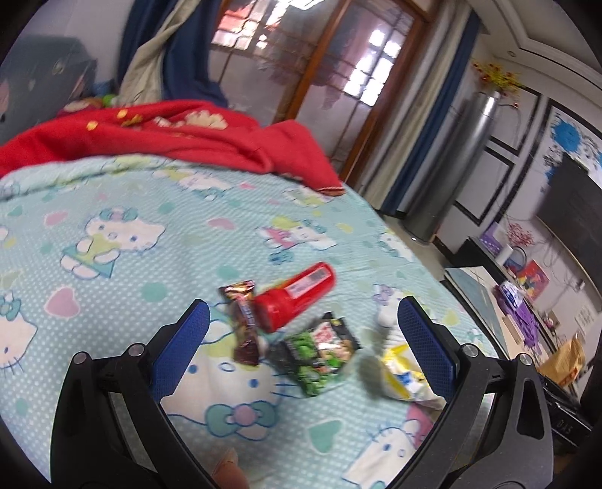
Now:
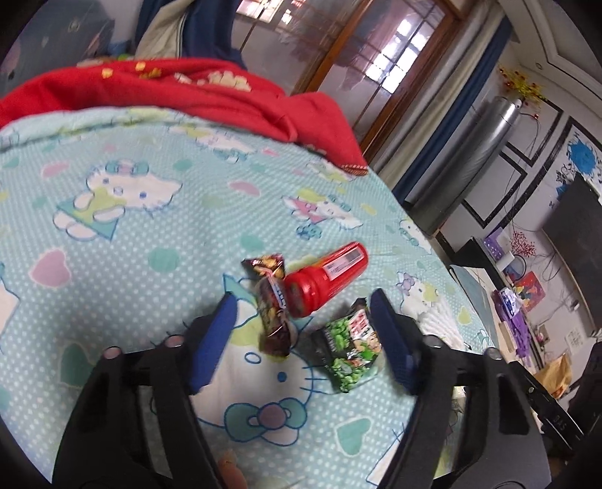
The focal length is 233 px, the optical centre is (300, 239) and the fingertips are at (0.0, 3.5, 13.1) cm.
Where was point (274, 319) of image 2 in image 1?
[244, 335]
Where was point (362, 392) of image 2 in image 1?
[333, 396]
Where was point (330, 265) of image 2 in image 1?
[293, 286]
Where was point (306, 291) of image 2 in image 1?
[270, 310]
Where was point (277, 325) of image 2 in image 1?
[246, 340]
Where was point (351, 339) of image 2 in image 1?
[317, 349]
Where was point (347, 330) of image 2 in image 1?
[311, 341]
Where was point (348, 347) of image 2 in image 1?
[315, 356]
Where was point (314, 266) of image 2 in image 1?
[278, 288]
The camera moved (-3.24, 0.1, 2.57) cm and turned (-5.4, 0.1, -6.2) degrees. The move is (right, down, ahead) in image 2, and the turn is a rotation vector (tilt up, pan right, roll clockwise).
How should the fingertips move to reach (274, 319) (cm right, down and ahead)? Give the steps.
Same point in image 1: (244, 335)
Lens distortion: too large to triangulate
Estimated depth ≈ 14.0 cm
Right of the camera ≈ -1.7 cm
Down from the camera ≈ 5.0 cm
Offset = (right, down, depth) - fingertips = (-1.7, 5.0, 14.0) - (0.0, 3.5, 13.1) = (-1.7, 1.5, 0.9) cm
If I closed now, would that point be between the fingertips? maybe
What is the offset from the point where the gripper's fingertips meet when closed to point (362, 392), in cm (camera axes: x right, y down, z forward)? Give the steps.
Same point in image 1: (333, 396)
Lens distortion: too large to triangulate
Estimated depth ≈ 13.7 cm
Right of the camera ≈ 4.5 cm
Down from the camera ≈ 11.0 cm
Offset = (right, down, depth) - fingertips = (4.5, 11.0, 13.7) - (0.0, 3.5, 13.1) = (4.5, 7.5, 0.6) cm
If I closed now, would that point be between the fingertips? no
